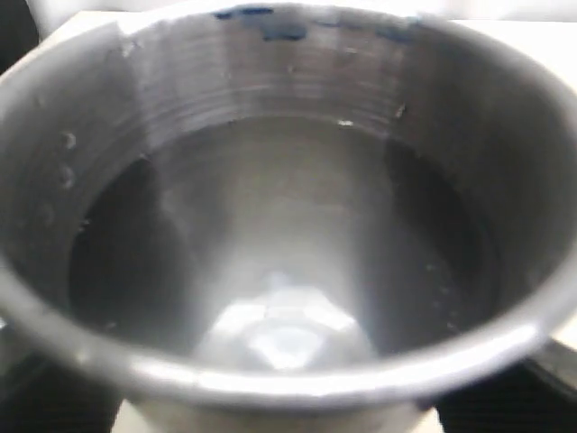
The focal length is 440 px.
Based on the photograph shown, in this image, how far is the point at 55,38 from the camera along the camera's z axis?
0.385 meters

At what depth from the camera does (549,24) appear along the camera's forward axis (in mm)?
375

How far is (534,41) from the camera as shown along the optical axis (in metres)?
0.352

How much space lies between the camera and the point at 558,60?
0.327m

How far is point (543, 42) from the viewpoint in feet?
1.149

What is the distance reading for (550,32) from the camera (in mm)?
362

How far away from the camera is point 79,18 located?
16.26 inches

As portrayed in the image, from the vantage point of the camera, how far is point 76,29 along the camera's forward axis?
1.296 ft
